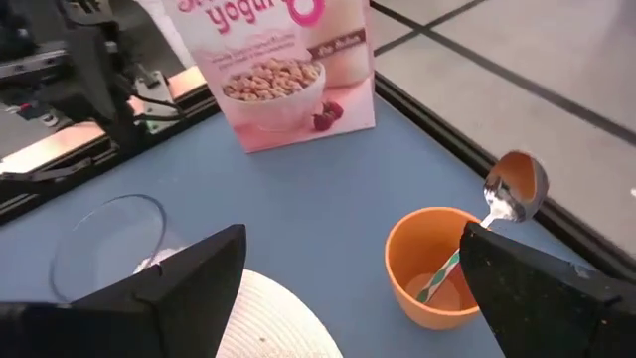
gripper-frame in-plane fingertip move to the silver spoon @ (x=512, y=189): 111 mm to the right, then 20 mm down
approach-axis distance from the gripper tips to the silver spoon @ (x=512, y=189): 90 mm
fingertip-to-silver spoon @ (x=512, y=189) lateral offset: 111 mm to the right
